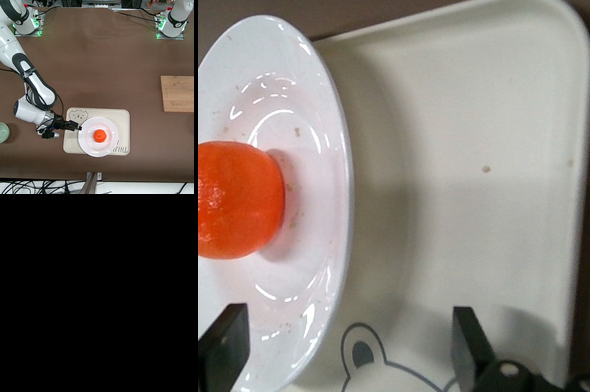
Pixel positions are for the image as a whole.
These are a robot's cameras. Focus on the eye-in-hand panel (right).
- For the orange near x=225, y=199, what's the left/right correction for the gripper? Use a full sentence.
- To be in line with the orange near x=225, y=199, the fingertips should slide 75 mm left.
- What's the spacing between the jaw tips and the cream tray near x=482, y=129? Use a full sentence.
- The gap from the gripper tips to the cream tray near x=482, y=129 is around 95 mm.
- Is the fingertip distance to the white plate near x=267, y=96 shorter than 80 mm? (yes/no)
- no
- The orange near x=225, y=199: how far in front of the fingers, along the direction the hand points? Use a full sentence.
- The remaining forward travel before the fingers are even with the orange near x=225, y=199 is 68 mm.
